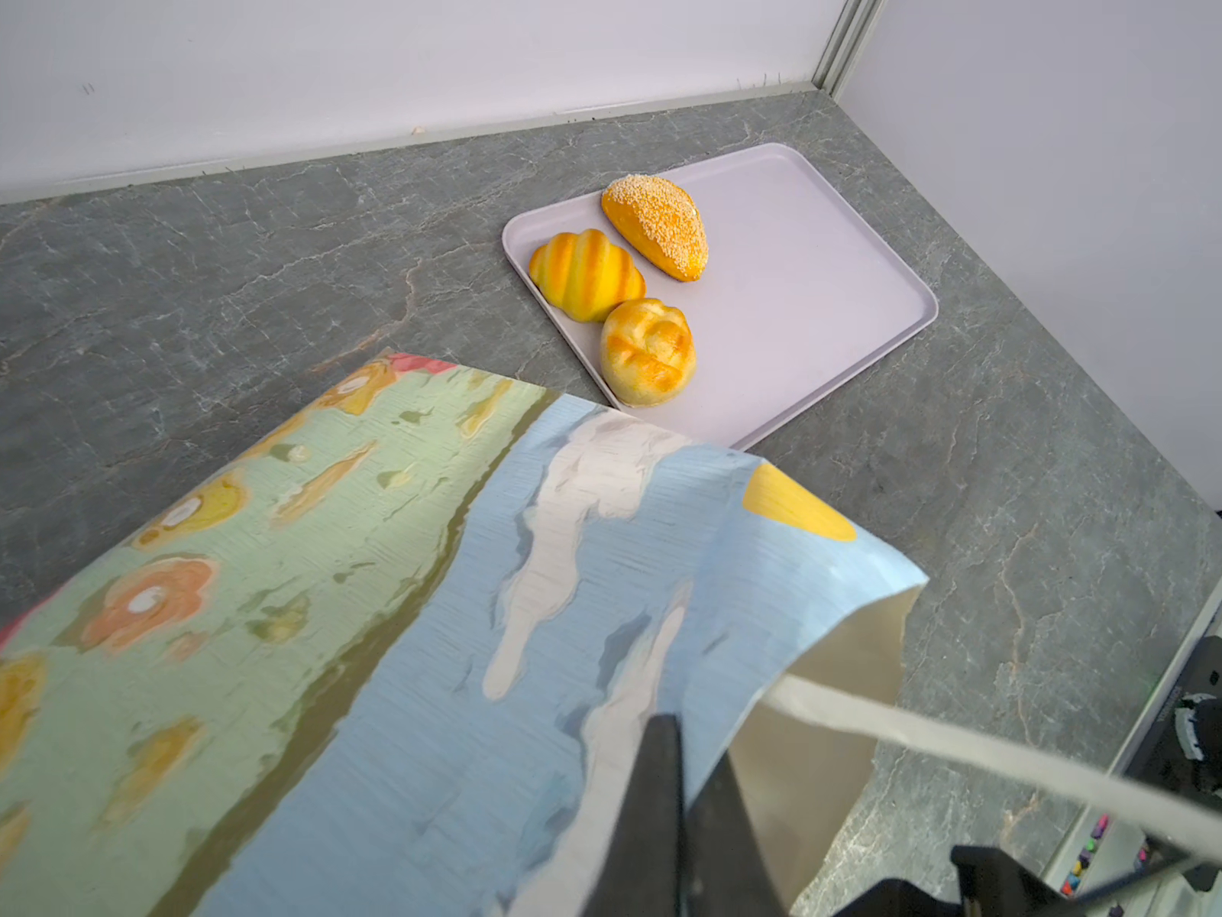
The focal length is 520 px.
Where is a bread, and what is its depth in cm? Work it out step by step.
Pixel: (649, 208)
Endpoints: (617, 180), (707, 263)
Size in pixels = sqrt((707 - 617)^2 + (263 - 180)^2) = 122 px
True size: about 10.6 cm
Depth = focal length * true size / size in pixels = 520 * 10.6 / 122 = 45.2 cm
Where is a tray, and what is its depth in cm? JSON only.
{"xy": [807, 297], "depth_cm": 51.1}
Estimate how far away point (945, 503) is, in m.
0.448
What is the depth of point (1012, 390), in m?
0.539
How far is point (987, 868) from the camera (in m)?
0.143
